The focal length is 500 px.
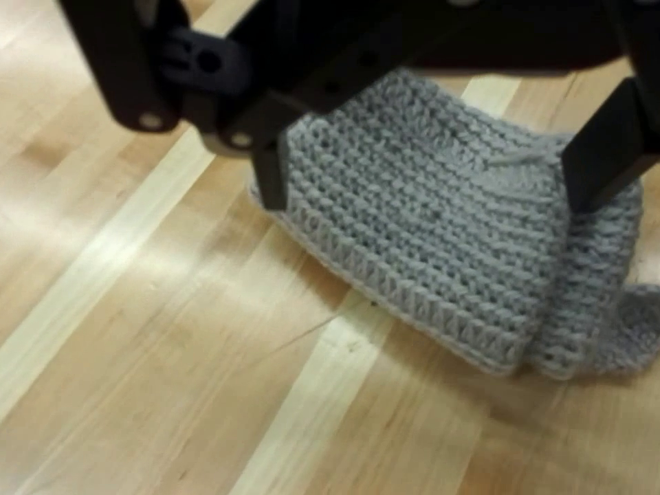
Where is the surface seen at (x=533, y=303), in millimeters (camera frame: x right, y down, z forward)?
(66, 18, 164)

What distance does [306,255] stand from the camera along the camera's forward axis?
0.685 ft

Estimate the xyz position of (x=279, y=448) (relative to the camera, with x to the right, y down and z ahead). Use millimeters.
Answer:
(-18, 73, 182)

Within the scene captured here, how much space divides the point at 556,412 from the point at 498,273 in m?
0.06

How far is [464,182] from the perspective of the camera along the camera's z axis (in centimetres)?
18.7

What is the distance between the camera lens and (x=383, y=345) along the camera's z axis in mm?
195

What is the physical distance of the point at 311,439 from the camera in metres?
0.18

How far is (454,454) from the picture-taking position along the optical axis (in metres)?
0.18

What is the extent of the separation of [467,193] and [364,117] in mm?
47

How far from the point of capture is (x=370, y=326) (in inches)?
7.79

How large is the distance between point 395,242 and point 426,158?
36 millimetres

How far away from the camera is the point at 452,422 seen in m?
0.18

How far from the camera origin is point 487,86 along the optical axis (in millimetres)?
244

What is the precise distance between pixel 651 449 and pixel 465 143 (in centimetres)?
12.9

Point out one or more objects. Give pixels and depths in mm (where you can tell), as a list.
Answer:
- table [115, 386]
- grey cloth [445, 255]: 176 mm
